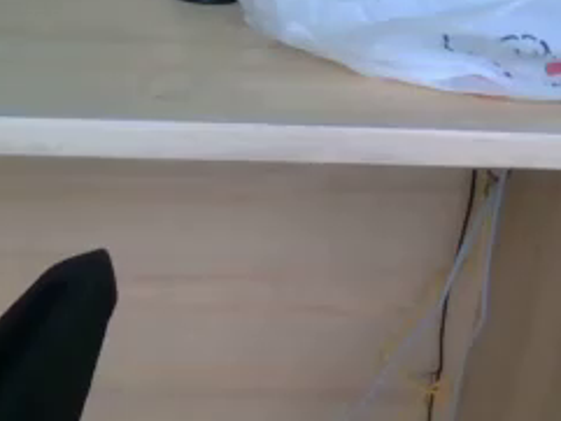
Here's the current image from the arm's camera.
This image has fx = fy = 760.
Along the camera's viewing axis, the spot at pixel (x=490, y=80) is 0.39 m out.
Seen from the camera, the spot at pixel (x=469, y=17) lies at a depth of 0.37 m.
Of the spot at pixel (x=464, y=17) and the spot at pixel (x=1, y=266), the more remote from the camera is the spot at pixel (x=1, y=266).
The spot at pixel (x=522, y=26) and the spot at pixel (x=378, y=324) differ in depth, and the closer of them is the spot at pixel (x=522, y=26).
